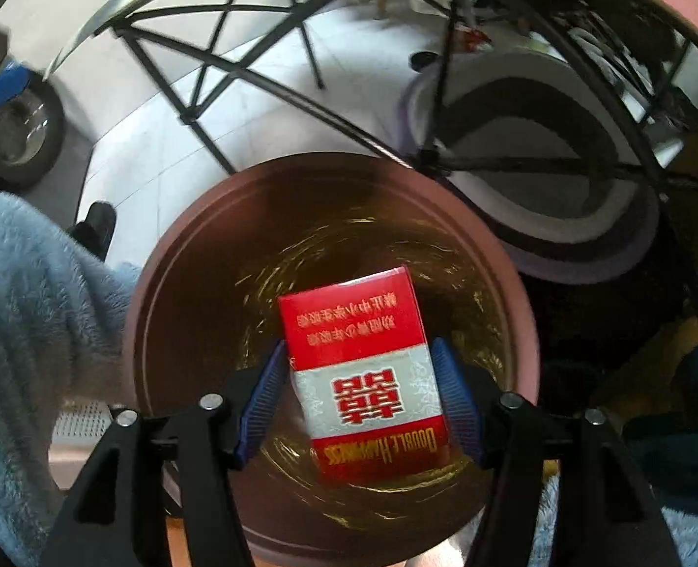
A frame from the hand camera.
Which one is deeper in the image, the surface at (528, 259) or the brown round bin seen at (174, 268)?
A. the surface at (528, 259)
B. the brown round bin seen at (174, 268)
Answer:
A.
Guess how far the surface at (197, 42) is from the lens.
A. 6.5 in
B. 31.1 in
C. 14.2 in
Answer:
B.
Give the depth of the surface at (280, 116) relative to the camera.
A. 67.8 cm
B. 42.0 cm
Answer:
A.
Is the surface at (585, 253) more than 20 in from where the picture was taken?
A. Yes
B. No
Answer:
B.
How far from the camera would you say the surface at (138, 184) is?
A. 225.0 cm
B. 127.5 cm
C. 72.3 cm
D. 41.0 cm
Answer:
C.
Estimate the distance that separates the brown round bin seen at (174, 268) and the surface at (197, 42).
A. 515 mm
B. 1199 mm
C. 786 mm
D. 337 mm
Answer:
B.
